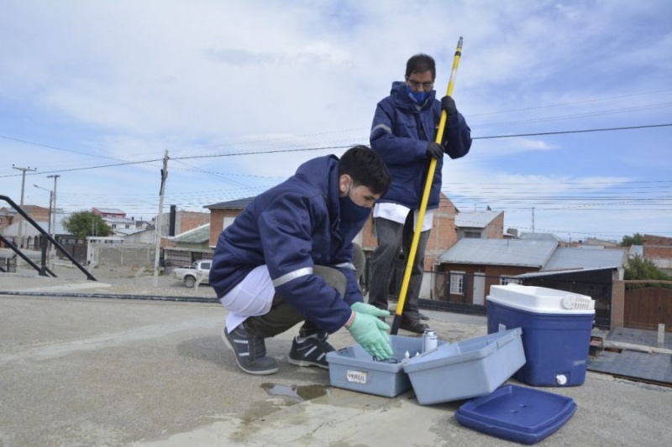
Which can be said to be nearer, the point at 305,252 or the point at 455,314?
the point at 305,252

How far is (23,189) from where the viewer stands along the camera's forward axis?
52.4m

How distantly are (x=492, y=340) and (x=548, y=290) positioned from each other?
71cm

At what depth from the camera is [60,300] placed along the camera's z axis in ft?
15.4

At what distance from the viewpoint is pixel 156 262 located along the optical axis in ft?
107

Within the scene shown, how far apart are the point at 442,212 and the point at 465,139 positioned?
34595 mm

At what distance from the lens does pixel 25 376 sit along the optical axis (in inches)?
91.4

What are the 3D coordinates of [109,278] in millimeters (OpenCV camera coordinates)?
(-19218, 4706, 43125)

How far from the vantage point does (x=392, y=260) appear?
3.63 m

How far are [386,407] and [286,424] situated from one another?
0.48 m

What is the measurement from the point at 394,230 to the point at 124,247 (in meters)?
55.3

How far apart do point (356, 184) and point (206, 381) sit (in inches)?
46.5

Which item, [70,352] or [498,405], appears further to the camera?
[70,352]

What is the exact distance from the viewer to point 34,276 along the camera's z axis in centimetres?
720

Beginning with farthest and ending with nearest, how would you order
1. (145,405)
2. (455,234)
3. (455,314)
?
(455,234)
(455,314)
(145,405)

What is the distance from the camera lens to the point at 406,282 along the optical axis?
3.27 m

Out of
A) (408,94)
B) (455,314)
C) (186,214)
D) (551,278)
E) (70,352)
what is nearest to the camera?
(70,352)

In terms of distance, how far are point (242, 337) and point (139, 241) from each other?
224 feet

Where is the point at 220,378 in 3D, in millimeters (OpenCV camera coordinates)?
(-565, 761, 2486)

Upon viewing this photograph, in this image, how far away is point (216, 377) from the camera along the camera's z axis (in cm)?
250

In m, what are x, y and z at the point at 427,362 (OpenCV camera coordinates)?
(0.38, 0.58, 2.11)

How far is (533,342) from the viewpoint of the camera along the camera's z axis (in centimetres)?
244

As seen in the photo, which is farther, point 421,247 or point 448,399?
point 421,247
